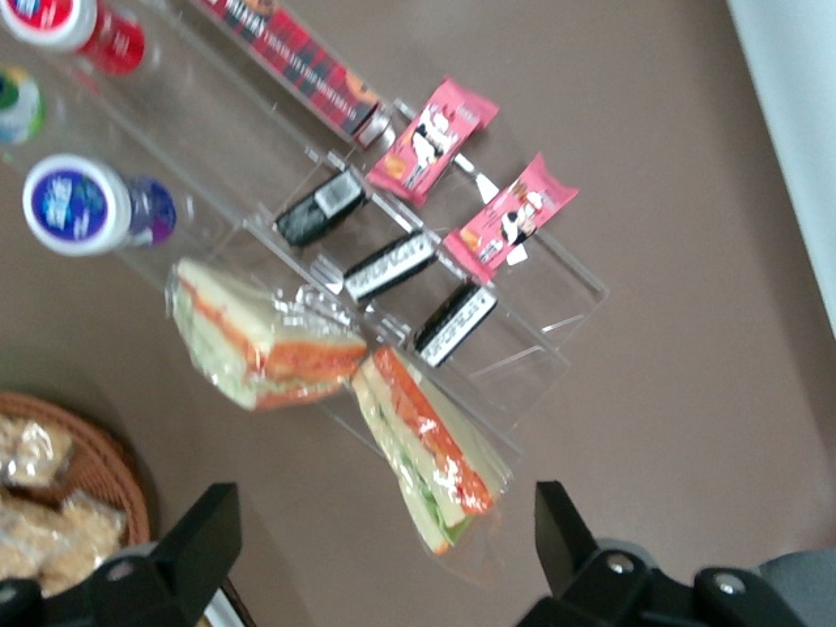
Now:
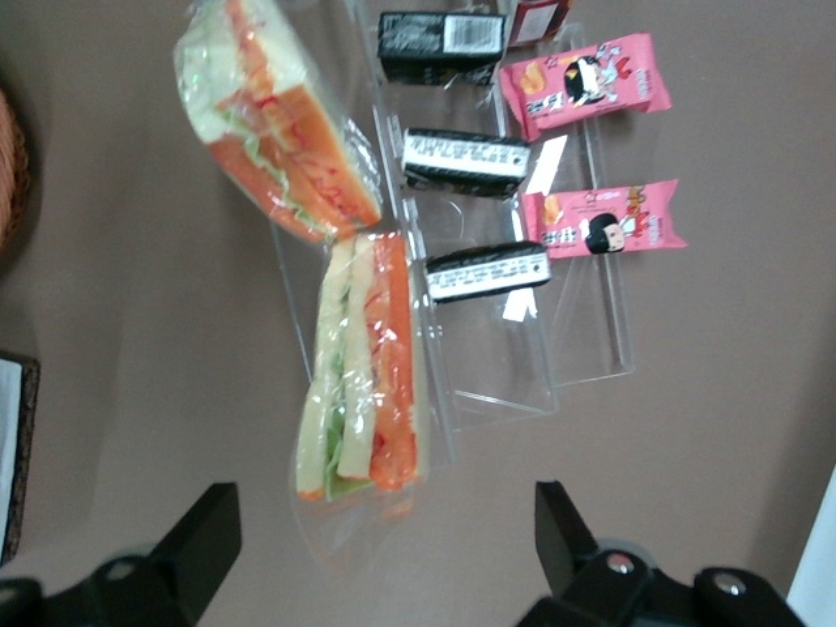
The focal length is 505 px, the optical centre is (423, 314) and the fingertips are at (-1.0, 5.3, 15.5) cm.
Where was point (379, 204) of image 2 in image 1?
[359, 335]
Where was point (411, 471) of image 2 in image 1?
[487, 495]
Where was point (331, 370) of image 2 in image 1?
[404, 465]
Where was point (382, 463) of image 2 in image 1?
[468, 501]
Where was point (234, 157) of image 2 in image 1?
[269, 400]
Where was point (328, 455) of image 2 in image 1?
[435, 519]
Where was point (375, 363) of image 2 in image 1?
[426, 445]
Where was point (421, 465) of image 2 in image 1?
[492, 485]
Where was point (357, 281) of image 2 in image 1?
[380, 397]
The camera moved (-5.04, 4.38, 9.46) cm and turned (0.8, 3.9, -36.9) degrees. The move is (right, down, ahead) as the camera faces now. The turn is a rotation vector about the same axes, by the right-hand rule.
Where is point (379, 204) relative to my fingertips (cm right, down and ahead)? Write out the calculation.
Same point in image 1: (359, 335)
Lens distortion: small
With the camera's turn undone = (359, 335) rotated by (-0.8, -3.9, 36.9) degrees = (324, 288)
Shift in y = 288 − 204 = 84 px
Pixels from centre = 288 − 314 = -26 px
Depth = (focal length × move down − pixels from centre × move ahead) / shift = (505 × 4.38 − (-26) × 9.46) / 84 = (2211.9 − (-245.96)) / 84 = 2457.86 / 84 = 29.3 cm
Right of the camera = (x − centre x) × depth / focal length = (379 − 423) × 29.3 / 505 = -2.6 cm
Down from the camera = (y − centre y) × depth / focal length = (204 − 314) × 29.3 / 505 = -6.4 cm
From the fingertips = (right, down, depth) − fingertips = (-2.6, -6.4, 29.3) − (-1.0, 5.3, 15.5) = (-1.6, -11.7, 13.8) cm
Is that point where the fingertips would close? no
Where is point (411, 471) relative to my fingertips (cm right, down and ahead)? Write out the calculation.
Same point in image 1: (487, 495)
Lens distortion: small
With the camera's turn undone = (487, 495) rotated by (-0.8, -3.9, 36.9) degrees = (331, 494)
Shift in x = 331 − 411 = -80 px
Pixels from centre = 331 − 423 = -92 px
Depth = (focal length × move right − pixels from centre × move ahead) / shift = (505 × (-5.04) − (-92) × 9.46) / (-80) = (-2545.2 − (-870.32)) / (-80) = -1674.88 / (-80) = 20.9 cm
Right of the camera = (x − centre x) × depth / focal length = (411 − 423) × 20.9 / 505 = -0.5 cm
Down from the camera = (y − centre y) × depth / focal length = (471 − 314) × 20.9 / 505 = 6.5 cm
From the fingertips = (right, down, depth) − fingertips = (-0.5, 6.5, 20.9) − (-1.0, 5.3, 15.5) = (0.5, 1.2, 5.4) cm
Is that point where the fingertips would close? no
